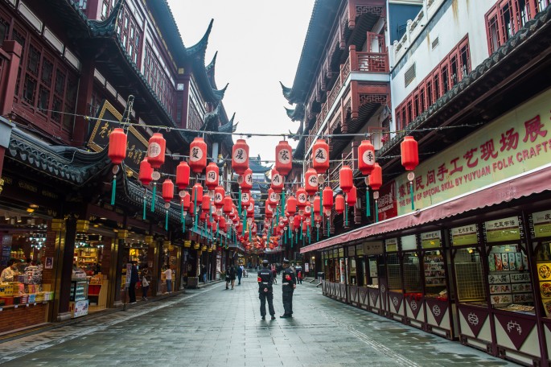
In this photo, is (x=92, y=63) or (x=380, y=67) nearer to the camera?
(x=92, y=63)

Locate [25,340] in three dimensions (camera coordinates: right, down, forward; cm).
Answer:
(-592, 372, 913)

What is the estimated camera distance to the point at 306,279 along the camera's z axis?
42.7 metres

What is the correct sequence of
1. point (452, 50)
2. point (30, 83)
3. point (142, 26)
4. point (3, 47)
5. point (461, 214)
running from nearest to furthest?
1. point (3, 47)
2. point (461, 214)
3. point (30, 83)
4. point (452, 50)
5. point (142, 26)

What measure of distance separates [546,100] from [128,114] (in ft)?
35.1

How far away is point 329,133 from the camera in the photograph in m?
24.5

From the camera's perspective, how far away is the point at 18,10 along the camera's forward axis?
955 centimetres

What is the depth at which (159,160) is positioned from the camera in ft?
35.3

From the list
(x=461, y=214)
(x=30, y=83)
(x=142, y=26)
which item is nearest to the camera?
(x=461, y=214)

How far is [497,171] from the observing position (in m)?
9.39

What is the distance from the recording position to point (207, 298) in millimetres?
21828

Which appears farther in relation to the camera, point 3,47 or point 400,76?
point 400,76

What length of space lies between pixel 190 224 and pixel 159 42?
1123cm

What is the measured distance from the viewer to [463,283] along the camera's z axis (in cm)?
879

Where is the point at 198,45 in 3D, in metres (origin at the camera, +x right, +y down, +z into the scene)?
(-5.14, -9.18, 25.70)

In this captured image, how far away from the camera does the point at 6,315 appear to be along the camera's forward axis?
9.46m

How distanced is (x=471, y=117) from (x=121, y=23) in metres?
13.4

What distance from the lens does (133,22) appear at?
674 inches

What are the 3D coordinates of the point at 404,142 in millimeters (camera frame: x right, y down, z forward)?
(3385, -1068, 10156)

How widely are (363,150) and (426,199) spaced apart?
391 cm

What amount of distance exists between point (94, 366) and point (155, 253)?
1478 cm

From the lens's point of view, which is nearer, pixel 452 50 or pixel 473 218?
pixel 473 218

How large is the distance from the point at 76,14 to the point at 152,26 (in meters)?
9.82
